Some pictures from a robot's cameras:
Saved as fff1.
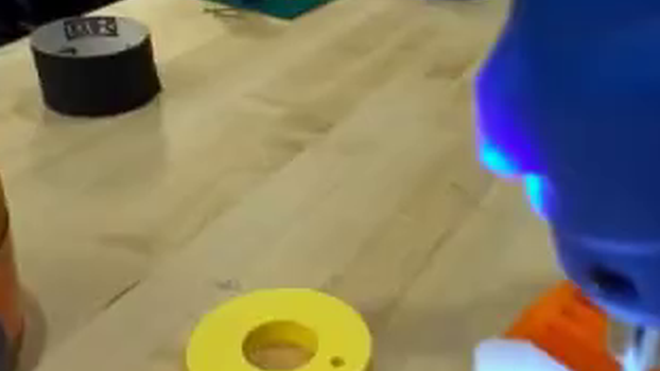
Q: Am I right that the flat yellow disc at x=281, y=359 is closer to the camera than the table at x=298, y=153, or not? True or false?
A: True.
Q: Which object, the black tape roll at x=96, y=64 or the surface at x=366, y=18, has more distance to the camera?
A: The surface at x=366, y=18.
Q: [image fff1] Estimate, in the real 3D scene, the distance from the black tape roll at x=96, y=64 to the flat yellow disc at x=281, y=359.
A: Roughly 309 mm.
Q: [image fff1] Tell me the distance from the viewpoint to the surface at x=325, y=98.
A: Roughly 649 mm.
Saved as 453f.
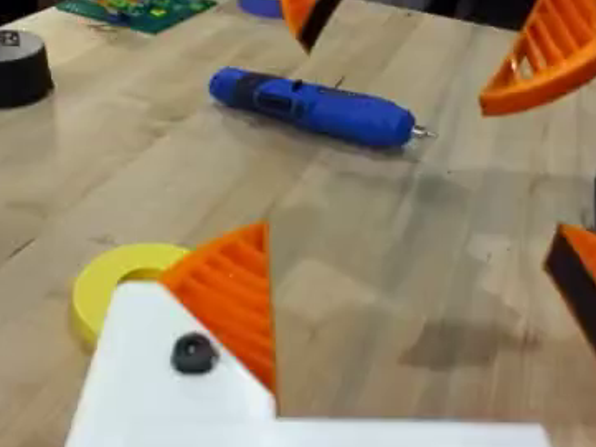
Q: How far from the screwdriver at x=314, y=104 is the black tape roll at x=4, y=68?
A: Roughly 292 mm.
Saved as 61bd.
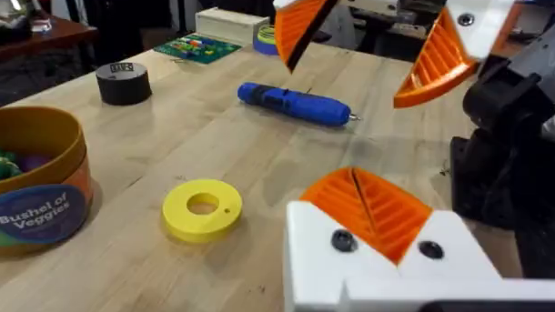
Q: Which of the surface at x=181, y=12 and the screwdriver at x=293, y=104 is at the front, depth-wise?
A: The screwdriver at x=293, y=104.
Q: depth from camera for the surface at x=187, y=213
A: Roughly 359 mm.
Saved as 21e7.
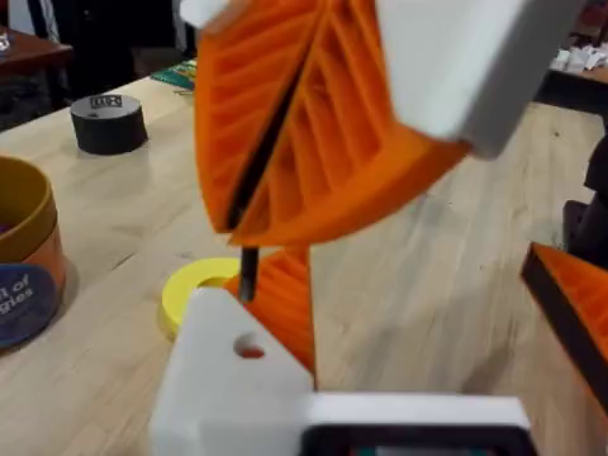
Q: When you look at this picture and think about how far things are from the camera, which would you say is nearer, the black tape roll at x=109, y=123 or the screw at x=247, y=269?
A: The screw.
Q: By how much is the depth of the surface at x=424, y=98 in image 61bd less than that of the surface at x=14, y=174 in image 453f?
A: 239 mm.
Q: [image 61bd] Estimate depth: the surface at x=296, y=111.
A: Roughly 571 mm.
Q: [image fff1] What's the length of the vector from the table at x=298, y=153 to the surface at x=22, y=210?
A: Roughly 181 mm.
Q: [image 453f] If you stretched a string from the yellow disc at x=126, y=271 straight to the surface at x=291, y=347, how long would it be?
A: Roughly 116 mm.
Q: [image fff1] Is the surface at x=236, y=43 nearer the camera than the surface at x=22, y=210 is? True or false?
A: False.
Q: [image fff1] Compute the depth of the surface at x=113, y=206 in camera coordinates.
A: Roughly 509 mm.
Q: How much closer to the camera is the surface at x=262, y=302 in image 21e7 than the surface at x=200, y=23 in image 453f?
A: 675 mm.
